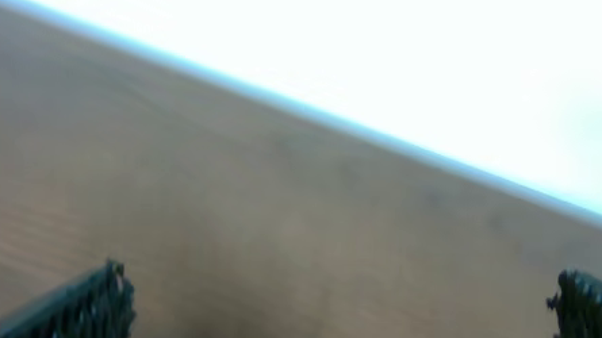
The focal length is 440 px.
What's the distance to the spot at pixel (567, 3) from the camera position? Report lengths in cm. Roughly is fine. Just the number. 46
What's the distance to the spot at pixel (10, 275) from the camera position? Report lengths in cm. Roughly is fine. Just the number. 33
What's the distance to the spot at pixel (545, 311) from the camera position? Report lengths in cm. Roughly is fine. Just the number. 46
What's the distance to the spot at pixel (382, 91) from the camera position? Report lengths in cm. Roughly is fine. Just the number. 57
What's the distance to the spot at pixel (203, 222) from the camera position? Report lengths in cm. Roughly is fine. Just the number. 42
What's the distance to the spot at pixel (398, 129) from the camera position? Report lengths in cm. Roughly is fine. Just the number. 61
